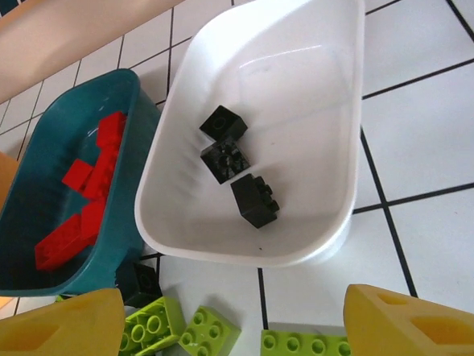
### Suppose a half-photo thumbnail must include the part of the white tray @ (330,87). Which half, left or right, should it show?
Right.

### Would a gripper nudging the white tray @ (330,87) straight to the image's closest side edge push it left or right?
Right.

